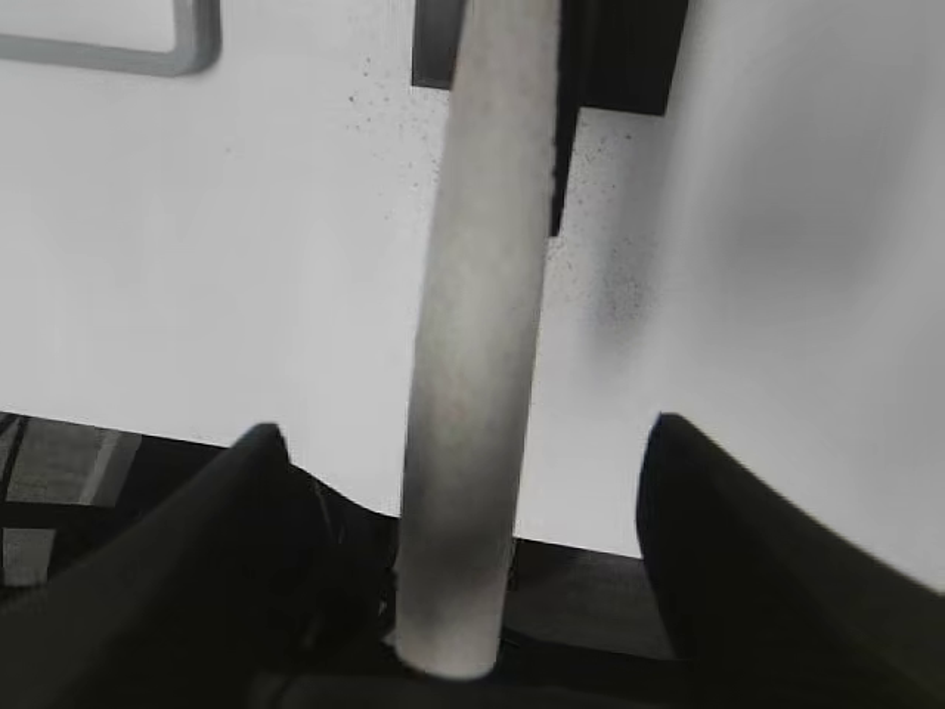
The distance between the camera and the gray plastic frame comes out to 22.2 cm.
